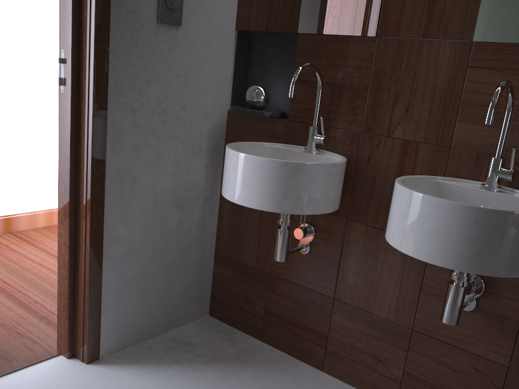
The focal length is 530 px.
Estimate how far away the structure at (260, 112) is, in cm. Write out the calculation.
Endpoints: (230, 108), (284, 115)
Real size ~ 22.2 cm
Size in pixels = sqrt((284 - 230)**2 + (115 - 108)**2) = 54 px
Depth = focal length * real size / size in pixels = 530 * 22.2 / 54 = 217.9 cm
